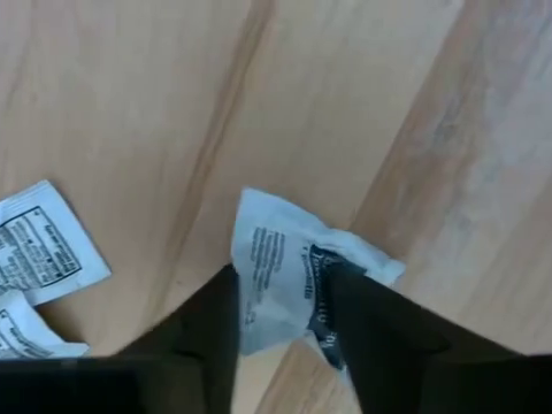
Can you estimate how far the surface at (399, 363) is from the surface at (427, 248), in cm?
4.9
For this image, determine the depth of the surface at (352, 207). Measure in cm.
10.2
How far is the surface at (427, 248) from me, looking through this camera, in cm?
10.8
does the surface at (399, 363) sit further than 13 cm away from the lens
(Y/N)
N
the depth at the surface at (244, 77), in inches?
3.5
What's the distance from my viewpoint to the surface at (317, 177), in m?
0.098
